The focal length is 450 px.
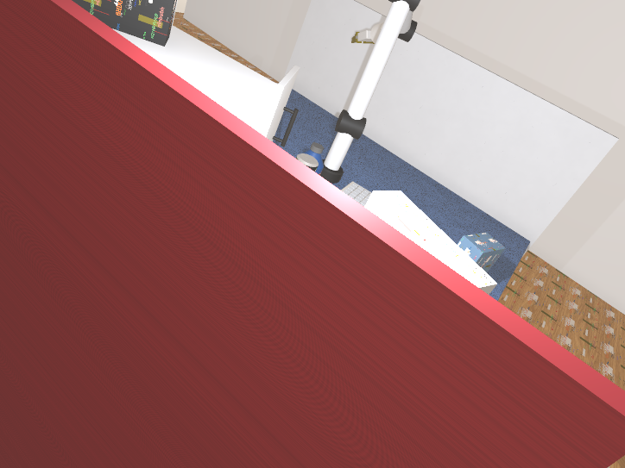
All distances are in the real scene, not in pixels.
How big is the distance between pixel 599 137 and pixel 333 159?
0.787 meters

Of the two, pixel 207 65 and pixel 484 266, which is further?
pixel 484 266

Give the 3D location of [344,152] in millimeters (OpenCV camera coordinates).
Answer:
(87, -226, 1239)

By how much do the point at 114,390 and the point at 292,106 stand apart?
1.374 metres

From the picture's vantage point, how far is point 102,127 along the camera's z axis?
0.347 m

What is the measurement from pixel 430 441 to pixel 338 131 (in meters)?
1.025

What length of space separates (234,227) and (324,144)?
4.044 feet

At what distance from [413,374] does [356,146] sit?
140.0cm

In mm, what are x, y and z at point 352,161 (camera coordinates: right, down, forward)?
(131, -237, 1467)

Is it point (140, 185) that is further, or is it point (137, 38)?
point (137, 38)

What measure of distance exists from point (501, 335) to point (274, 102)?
2.563 feet

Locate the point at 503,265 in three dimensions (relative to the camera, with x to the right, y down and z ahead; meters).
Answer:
(0.542, 0.087, 1.284)

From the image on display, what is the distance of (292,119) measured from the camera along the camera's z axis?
109.3cm

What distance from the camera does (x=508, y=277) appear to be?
4.043 feet

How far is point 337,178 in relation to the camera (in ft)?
4.182

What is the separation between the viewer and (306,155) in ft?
3.372

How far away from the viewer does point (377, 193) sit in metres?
0.591

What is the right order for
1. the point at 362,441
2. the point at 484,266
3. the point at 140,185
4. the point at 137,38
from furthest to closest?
the point at 484,266 > the point at 137,38 > the point at 140,185 > the point at 362,441

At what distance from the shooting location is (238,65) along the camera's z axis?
893 mm

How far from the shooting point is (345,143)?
4.010ft

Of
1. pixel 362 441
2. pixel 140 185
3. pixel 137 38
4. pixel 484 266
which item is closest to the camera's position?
pixel 362 441

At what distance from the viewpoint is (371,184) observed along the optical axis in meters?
1.377
